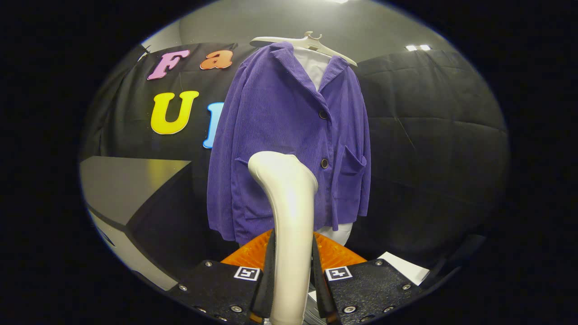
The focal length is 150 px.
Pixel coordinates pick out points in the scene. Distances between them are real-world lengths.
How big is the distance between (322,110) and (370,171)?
24.3 cm

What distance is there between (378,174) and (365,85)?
66.4 cm

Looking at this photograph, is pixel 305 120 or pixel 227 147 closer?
pixel 227 147

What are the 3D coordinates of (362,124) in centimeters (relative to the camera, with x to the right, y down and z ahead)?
(19.1, -13.7, 35.8)

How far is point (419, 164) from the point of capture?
48.3 centimetres

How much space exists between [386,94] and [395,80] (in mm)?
136

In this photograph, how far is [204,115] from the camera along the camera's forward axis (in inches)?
25.65

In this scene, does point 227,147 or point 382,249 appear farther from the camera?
point 382,249

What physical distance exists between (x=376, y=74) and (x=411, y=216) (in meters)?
0.97

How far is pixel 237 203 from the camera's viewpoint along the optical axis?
26.4 centimetres

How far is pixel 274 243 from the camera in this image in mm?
110

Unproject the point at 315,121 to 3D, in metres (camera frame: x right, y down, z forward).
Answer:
(0.048, -0.116, 0.301)

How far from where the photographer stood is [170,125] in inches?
22.13

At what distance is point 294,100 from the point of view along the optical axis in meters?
0.28

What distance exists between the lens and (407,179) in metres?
0.54

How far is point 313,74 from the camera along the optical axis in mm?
299

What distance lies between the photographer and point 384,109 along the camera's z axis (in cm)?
63.7

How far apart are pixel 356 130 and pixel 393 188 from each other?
1.583ft

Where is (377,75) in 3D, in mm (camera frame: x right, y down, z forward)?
(541, -679, 642)

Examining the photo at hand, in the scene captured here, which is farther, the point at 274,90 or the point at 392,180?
the point at 392,180

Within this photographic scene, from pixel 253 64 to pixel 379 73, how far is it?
85.6cm
